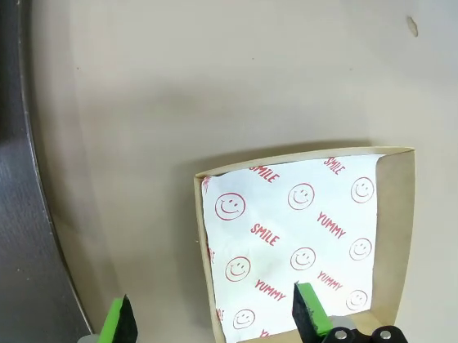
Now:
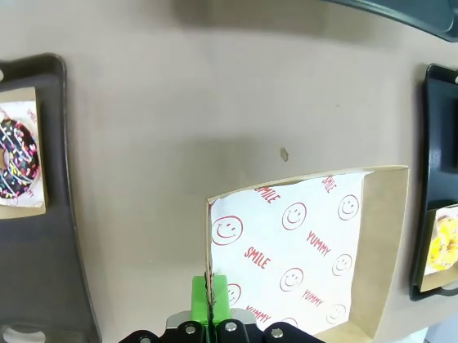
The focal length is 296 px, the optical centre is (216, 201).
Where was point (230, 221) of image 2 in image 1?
moved
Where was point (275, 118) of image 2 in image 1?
out of view
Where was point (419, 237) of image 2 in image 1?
out of view
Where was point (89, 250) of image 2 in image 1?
[76, 222]
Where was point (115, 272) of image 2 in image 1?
[131, 261]
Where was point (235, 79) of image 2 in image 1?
out of view
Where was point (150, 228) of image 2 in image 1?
[196, 163]
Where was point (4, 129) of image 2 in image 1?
out of view
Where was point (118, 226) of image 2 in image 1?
[130, 166]
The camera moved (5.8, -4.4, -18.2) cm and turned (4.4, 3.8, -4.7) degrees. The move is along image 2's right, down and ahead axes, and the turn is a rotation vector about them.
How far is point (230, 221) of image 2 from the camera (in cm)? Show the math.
Match in image 1: it moved, so can't triangulate
Depth: about 15.5 cm
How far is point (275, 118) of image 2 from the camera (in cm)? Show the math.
Match in image 1: out of view, so can't triangulate
Depth: about 35.2 cm
